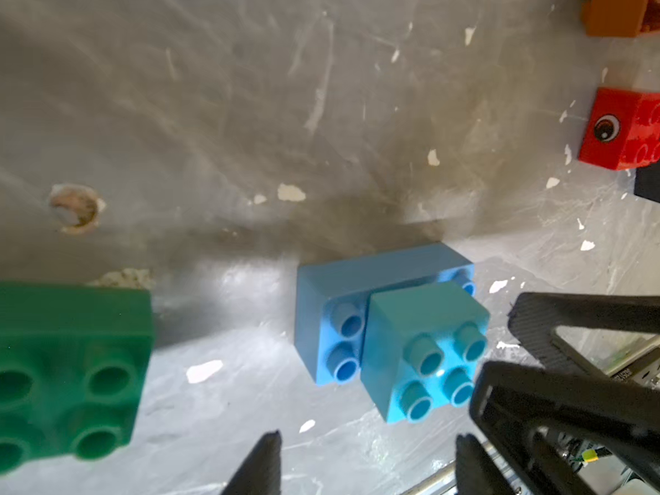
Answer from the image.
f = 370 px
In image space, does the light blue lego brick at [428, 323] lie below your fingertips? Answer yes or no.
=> No.
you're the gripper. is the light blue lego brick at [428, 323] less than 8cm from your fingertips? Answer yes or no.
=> Yes.
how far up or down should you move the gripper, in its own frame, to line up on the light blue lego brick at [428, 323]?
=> Up: 2.1cm.
